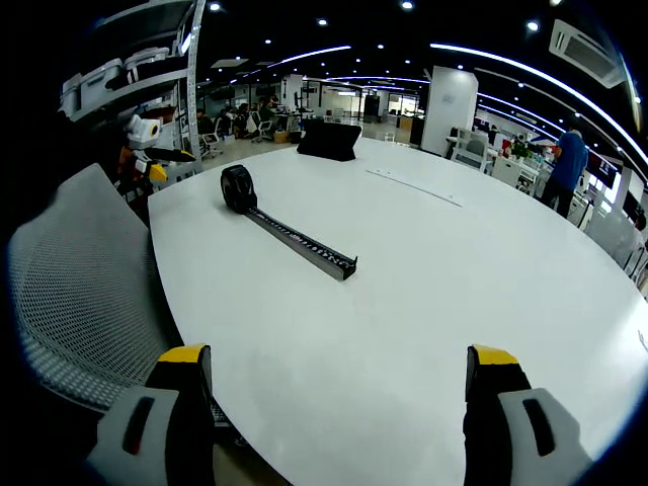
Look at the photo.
**Question:** the camera and the surface at column 485, row 118 more than 9000 mm apart?
**Answer:** Nope.

**Question:** Estimate how far from the lens the surface at column 321, row 164 is. Give it in millimeters. Number only.
**Answer:** 652

**Question:** For this image, determine the depth of the surface at column 225, row 246. Give it in millimeters. Number only.
**Answer:** 306

